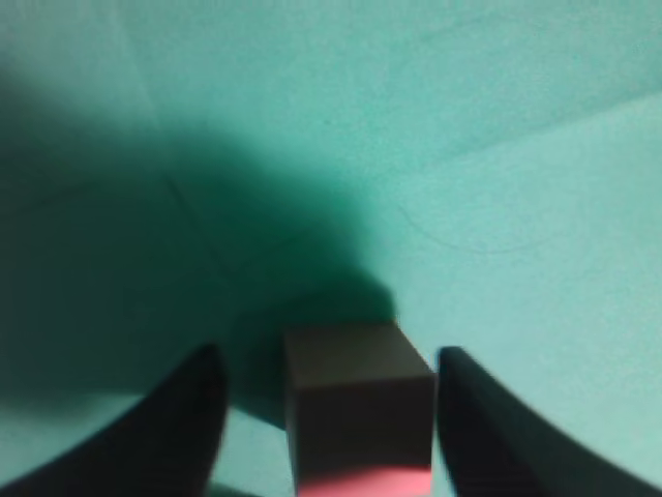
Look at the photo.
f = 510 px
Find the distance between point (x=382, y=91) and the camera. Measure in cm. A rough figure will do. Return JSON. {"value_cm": 13}
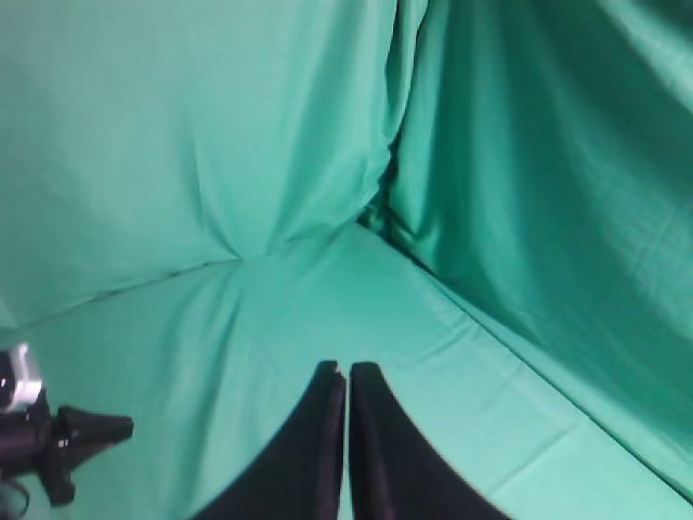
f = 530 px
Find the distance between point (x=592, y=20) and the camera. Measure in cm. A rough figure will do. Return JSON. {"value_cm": 66}
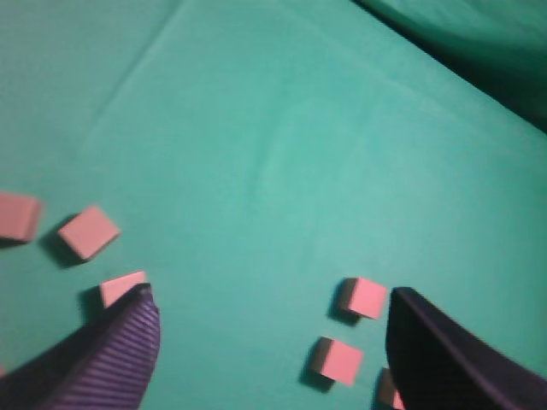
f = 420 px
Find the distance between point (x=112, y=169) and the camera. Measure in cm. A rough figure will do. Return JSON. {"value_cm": 36}
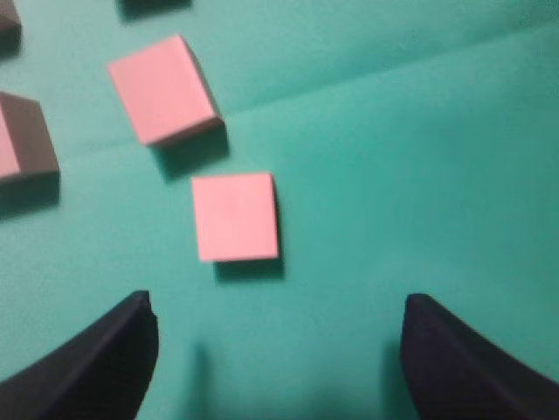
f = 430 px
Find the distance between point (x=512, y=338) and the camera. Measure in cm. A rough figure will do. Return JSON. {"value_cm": 20}
